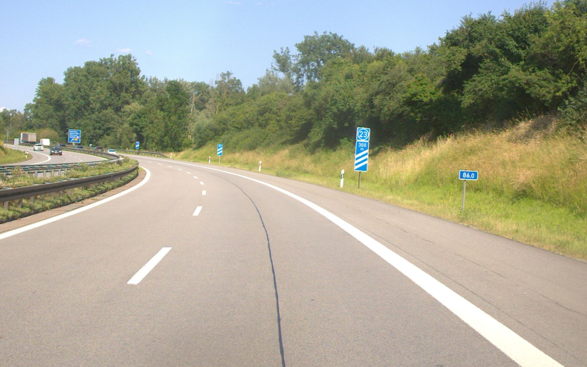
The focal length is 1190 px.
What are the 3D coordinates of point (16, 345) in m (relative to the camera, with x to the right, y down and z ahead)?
(-2.31, 1.34, 9.89)

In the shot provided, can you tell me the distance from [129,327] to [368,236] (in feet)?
41.6

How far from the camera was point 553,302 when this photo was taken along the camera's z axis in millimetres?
12707

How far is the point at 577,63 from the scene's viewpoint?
156 feet

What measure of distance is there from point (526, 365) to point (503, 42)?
49.0m

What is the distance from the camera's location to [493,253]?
19.0 meters

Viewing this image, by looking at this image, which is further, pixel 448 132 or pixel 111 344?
pixel 448 132

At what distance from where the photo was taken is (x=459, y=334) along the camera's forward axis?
34.0ft

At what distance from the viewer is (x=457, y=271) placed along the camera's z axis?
1615 cm

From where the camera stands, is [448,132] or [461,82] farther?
[448,132]

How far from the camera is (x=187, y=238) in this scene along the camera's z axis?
2296 centimetres

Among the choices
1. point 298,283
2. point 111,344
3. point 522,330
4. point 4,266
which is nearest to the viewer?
point 111,344

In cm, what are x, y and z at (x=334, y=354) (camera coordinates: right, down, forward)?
(33, 135, 946)

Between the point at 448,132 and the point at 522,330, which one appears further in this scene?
the point at 448,132

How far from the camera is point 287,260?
59.0ft

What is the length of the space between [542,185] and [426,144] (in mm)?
31742

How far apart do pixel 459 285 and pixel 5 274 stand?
6079 millimetres

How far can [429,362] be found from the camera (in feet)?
29.4

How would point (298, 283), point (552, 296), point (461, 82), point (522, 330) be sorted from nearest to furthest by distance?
point (522, 330)
point (552, 296)
point (298, 283)
point (461, 82)

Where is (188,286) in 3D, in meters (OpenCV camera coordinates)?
(-1.28, 1.24, 14.36)

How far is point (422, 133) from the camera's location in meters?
75.3

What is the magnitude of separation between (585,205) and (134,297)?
22.1 metres

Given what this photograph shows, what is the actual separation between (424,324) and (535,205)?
2709 centimetres
